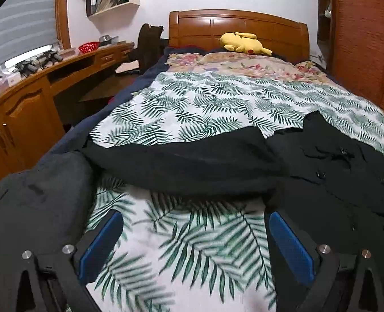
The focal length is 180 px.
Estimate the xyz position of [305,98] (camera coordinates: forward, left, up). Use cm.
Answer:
(59.5, -47.6, 24.5)

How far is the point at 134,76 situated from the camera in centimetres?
116.9

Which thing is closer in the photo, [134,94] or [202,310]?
[202,310]

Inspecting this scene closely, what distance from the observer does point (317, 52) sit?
4.417ft

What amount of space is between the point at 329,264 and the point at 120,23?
2.221m

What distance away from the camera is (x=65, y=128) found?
931mm

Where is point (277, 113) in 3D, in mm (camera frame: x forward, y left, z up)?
(474, -259, 129)

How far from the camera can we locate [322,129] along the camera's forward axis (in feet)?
1.177

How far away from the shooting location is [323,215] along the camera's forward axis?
0.181 metres

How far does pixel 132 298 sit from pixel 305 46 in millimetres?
2146

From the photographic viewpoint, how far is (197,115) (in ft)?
1.488

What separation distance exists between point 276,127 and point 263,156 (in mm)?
210

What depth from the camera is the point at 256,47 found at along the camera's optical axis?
124.7 centimetres

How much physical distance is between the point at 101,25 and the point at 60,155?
6.759 ft

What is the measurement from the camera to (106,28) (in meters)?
1.419

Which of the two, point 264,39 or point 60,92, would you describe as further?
point 264,39

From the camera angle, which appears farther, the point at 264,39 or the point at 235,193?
the point at 264,39
